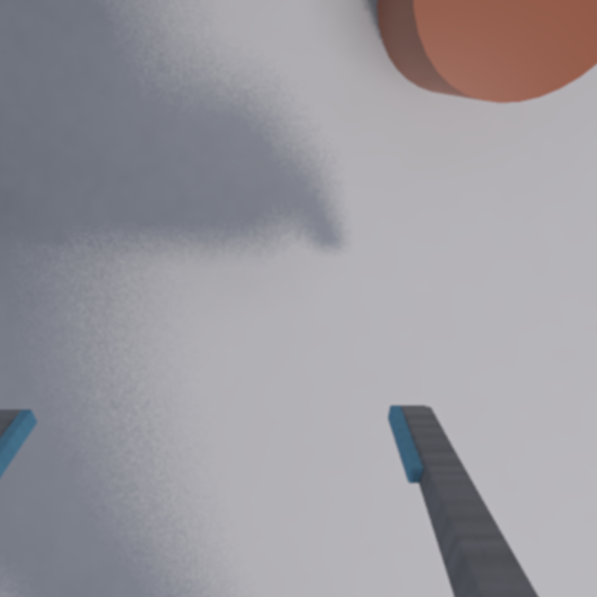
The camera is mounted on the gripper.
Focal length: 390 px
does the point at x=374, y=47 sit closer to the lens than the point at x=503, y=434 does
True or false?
True.
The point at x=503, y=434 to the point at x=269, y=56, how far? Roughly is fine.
7 in.
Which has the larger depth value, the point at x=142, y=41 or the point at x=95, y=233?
The point at x=95, y=233.
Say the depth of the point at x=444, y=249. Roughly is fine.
5 in.
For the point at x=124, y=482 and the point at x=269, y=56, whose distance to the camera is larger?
The point at x=124, y=482.
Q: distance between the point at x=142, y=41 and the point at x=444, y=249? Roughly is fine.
4 in.
